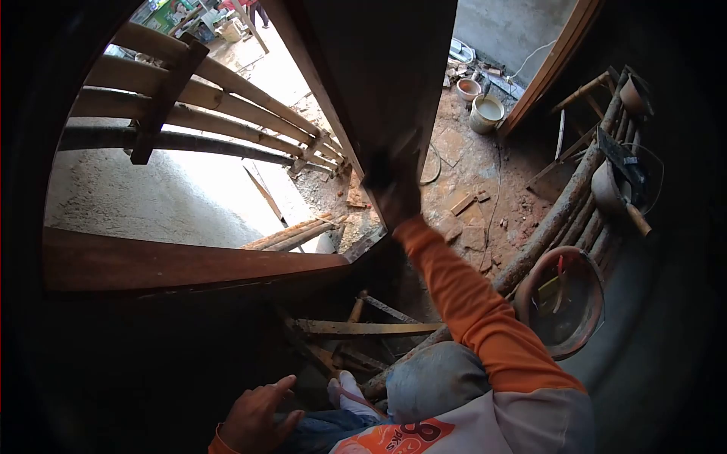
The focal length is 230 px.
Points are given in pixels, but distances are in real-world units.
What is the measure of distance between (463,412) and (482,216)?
2.13 meters

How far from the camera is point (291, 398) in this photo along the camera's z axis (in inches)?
10.55

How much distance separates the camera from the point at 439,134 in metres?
2.15

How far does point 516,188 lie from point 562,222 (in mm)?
1841

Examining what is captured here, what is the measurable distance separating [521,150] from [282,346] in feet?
9.02

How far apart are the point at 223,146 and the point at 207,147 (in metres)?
0.08

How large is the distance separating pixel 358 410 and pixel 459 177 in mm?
2120

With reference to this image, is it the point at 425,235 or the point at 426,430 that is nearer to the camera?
the point at 426,430

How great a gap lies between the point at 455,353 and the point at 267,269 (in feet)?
1.56

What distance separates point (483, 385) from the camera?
0.696 ft

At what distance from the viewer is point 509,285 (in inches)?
19.88

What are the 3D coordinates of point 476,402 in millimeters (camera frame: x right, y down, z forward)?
(109, 168, 167)

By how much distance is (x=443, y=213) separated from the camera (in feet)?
6.76

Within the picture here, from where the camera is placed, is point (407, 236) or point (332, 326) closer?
point (407, 236)

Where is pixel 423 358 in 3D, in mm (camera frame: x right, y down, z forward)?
(69, 152, 247)

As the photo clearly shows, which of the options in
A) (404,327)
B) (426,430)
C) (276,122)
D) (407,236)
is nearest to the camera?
(426,430)

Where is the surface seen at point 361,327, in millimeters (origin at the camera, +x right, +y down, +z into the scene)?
(-21, 367, 855)

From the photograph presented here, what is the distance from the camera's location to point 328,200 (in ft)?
7.41

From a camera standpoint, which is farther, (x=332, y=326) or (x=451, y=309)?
(x=332, y=326)

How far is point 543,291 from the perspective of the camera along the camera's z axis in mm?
380

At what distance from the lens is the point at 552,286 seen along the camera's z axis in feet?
1.24

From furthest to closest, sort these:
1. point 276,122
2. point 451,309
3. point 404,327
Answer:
point 404,327 > point 276,122 > point 451,309

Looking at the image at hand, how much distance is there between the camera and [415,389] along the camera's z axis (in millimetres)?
208
